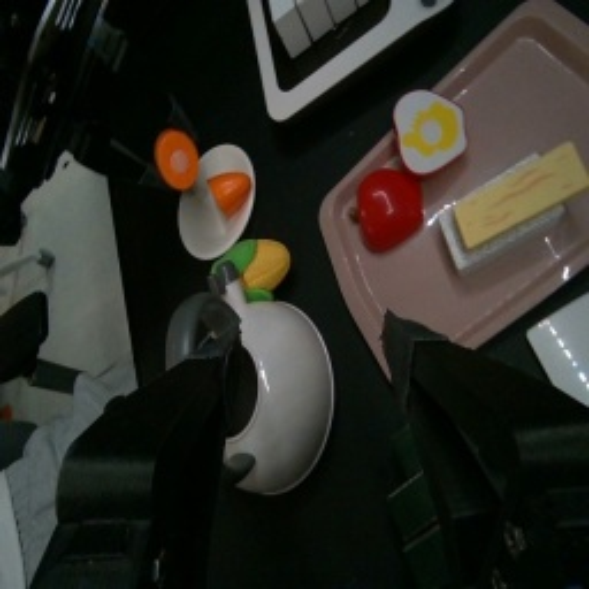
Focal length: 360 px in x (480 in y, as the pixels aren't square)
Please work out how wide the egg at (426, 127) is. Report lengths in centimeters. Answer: 4.7 cm
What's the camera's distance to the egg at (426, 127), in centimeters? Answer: 27.7 cm
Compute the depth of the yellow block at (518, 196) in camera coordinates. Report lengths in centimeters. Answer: 23.0 cm
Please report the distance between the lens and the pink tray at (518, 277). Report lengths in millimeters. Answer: 250 mm
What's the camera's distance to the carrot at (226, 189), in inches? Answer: 14.6 in
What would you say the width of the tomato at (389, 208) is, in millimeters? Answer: 52 mm
